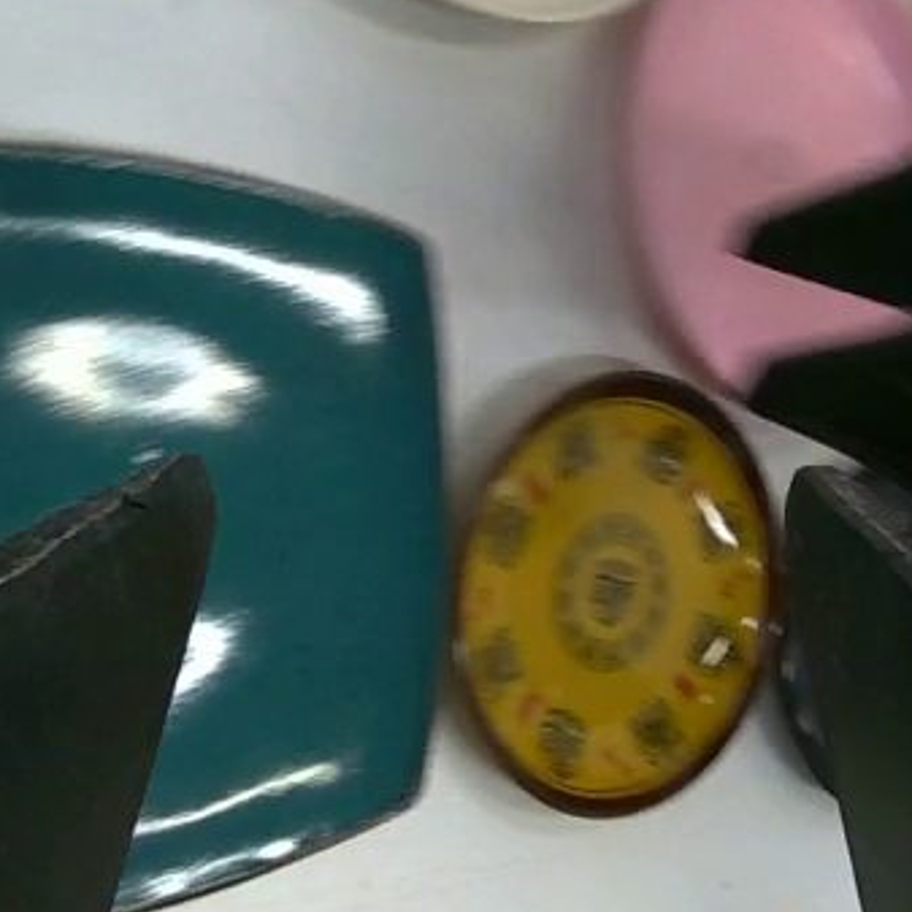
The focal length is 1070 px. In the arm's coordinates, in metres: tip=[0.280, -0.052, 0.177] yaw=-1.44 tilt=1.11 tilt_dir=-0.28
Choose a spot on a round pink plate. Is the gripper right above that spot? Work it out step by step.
Round pink plate: at (788, 85)
Where the gripper would land: (129, 471)
Error right in the picture ≈ 0.261 m
Error up in the picture ≈ 0.157 m
Picture right, in the arm's axes = (cos(yaw), sin(yaw)) = (cos(-1.44), sin(-1.44)) = (0.130, -0.991)
Picture up, in the arm's axes = (-sin(yaw), cos(yaw)) = (0.991, 0.130)
Move = error right * picture right + error up * picture up = 0.261 * (0.130, -0.991) + 0.157 * (0.991, 0.130) = (0.190, -0.238) m
New position = tip + move = (0.280, -0.052) + (0.190, -0.238) = (0.470, -0.290) m
Length of the move = sqrt(0.190^2 + (-0.238)^2) = 0.305 m
Lined up (within 0.02 m)? 0.305 >= 0.02, so no
